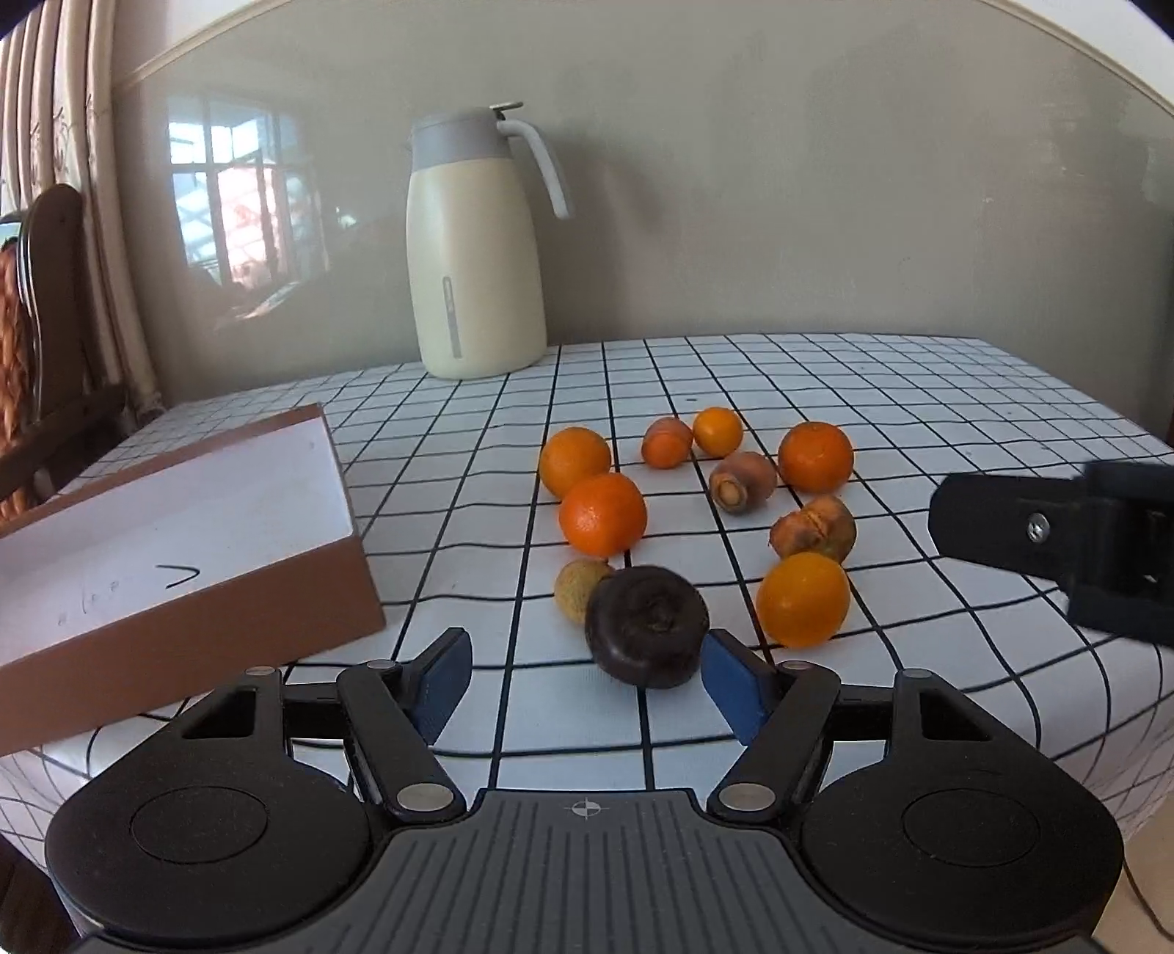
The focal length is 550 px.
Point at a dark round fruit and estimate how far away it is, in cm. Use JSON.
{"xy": [646, 626], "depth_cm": 17.3}
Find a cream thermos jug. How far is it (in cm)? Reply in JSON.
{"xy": [478, 250], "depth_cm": 46.7}
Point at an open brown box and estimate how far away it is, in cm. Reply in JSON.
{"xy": [184, 529], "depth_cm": 30.2}
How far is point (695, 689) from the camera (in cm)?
18.0
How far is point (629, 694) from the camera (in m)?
0.18
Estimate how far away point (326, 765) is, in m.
0.15
